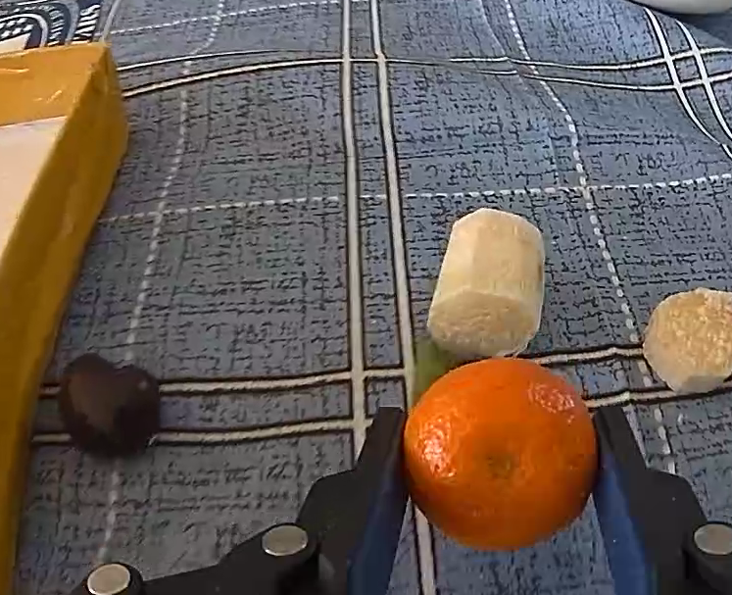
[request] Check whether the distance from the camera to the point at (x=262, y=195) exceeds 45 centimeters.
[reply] no
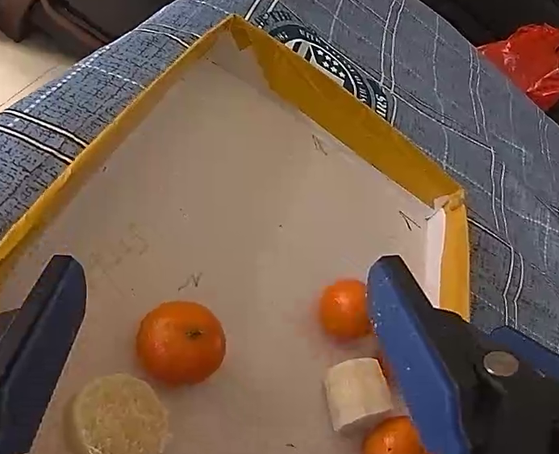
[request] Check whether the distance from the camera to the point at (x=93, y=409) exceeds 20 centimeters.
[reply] no
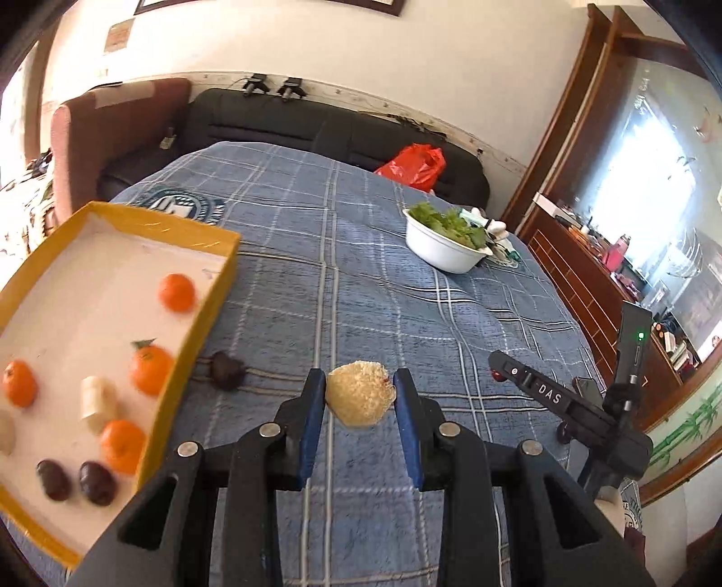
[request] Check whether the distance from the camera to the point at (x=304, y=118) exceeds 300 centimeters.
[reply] no
